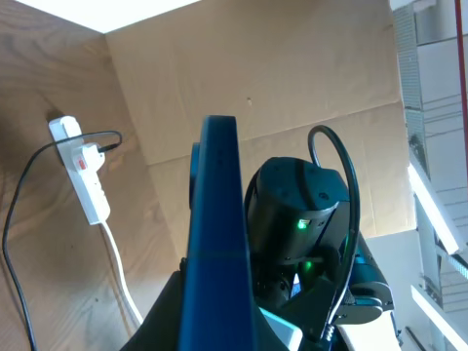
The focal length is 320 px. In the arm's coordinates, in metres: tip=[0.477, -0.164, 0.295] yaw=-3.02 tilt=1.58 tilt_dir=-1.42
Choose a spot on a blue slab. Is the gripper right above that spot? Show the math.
Blue slab: at (220, 224)
Going straight down, the gripper lands: left of the picture
Error right in the picture ≈ -0.021 m (measured parallel to the ground, though from here the point appears right of the landing spot)
Error up in the picture ≈ -0.001 m
Picture right, in the arm's axes = (cos(yaw), sin(yaw)) = (cos(-3.02), sin(-3.02)) = (-0.993, -0.121)
Picture up, in the arm's axes = (-sin(yaw), cos(yaw)) = (0.121, -0.993)
Move = error right × picture right + error up × picture up = -0.021 × (-0.993, -0.121) + (-0.001) × (0.121, -0.993) = (0.021, 0.004) m
New position = tip + move = (0.477, -0.164) + (0.021, 0.004) = (0.498, -0.160) m
Length of the move = √(0.021² + 0.004²) = 0.021 m
Lined up (within 0.02 m)? 0.021 ≥ 0.02, so no
